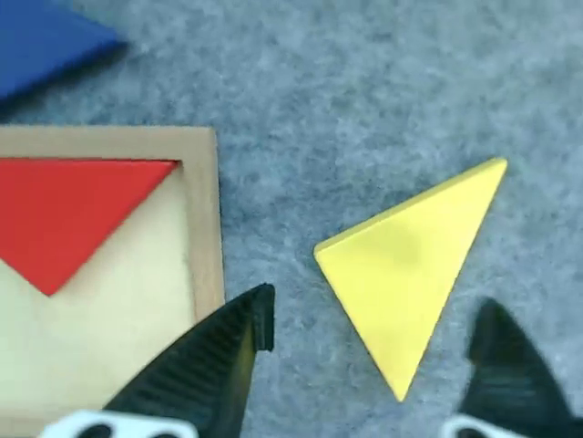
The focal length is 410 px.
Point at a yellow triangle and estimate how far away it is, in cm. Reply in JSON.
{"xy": [392, 268], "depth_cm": 14.2}
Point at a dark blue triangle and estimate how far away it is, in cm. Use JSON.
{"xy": [47, 40], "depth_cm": 12.8}
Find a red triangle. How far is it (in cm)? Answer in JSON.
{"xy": [61, 205], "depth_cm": 14.0}
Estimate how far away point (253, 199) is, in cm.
14.6
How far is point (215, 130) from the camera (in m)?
0.14
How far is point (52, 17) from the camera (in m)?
0.13
